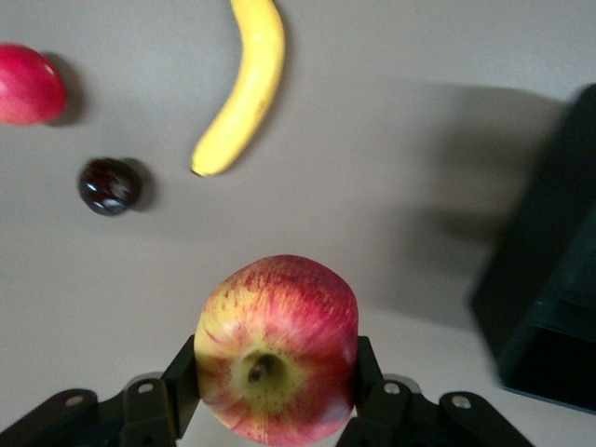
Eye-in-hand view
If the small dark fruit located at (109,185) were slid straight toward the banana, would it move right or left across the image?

Right.

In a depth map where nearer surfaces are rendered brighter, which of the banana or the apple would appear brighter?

The apple.

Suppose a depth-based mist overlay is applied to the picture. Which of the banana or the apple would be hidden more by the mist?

The banana.

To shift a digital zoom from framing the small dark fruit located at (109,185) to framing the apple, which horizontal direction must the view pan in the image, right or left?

Right.

